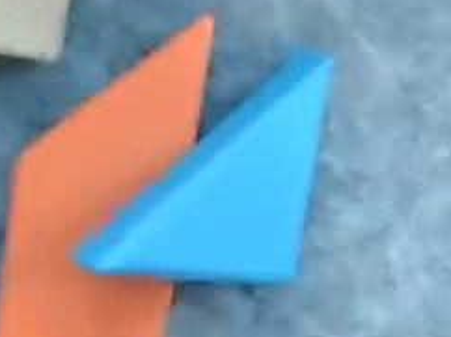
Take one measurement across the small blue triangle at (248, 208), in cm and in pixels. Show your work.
Actual size: about 2.4 cm
Edges: (194, 148), (299, 265)
Apparent size = sqrt((299 - 194)^2 + (265 - 148)^2) = 157 px
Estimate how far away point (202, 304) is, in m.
0.13
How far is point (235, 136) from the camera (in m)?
0.12
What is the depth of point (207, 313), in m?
0.13
